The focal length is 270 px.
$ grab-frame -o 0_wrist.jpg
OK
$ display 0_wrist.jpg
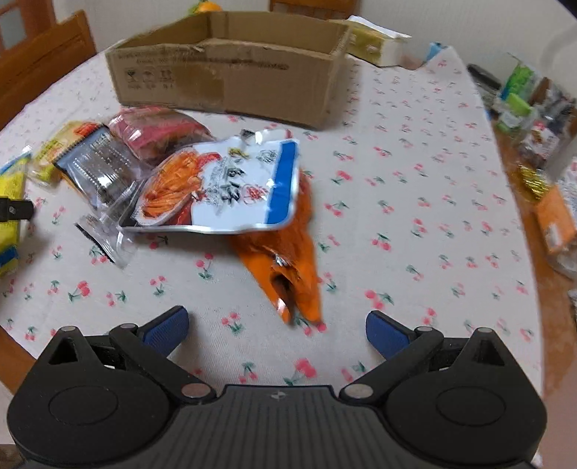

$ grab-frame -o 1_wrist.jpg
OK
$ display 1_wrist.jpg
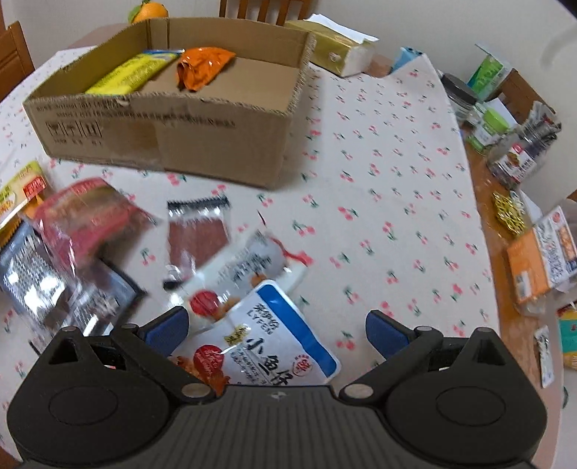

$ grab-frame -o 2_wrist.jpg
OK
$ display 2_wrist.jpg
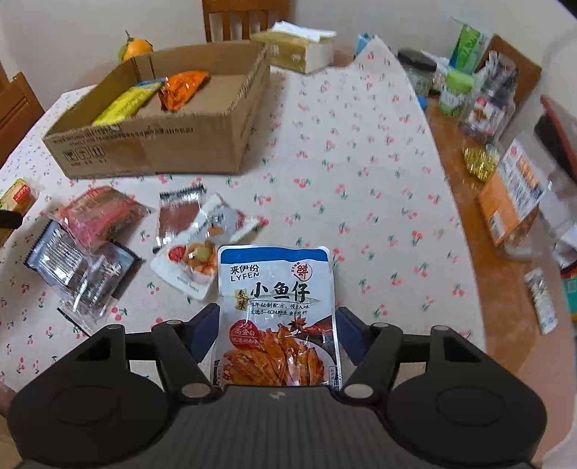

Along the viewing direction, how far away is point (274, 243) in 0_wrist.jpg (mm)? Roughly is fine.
150
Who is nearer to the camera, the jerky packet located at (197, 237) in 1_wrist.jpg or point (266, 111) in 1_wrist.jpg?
point (266, 111) in 1_wrist.jpg
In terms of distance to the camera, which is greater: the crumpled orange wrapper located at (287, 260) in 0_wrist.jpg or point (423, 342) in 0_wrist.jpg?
crumpled orange wrapper located at (287, 260) in 0_wrist.jpg
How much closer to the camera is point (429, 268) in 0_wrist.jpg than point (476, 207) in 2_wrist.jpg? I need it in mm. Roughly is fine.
98
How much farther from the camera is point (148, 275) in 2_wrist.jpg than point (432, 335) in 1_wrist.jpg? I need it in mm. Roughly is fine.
136
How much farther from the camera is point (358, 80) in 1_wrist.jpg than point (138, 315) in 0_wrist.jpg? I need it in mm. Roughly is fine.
248
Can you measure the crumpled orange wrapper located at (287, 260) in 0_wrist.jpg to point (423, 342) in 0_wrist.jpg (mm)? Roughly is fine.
85
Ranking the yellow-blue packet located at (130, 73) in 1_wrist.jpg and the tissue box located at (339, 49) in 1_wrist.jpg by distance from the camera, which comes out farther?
tissue box
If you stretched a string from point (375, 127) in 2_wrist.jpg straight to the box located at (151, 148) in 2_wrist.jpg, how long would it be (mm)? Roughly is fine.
283
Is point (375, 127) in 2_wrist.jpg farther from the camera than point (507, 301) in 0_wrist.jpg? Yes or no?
Yes
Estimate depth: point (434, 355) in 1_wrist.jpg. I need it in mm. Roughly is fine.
77
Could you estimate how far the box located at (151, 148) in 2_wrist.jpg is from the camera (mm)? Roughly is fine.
248
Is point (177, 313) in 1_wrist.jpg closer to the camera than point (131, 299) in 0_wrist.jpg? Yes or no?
Yes
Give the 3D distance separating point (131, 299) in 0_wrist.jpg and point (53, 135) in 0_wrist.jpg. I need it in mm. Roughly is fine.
283
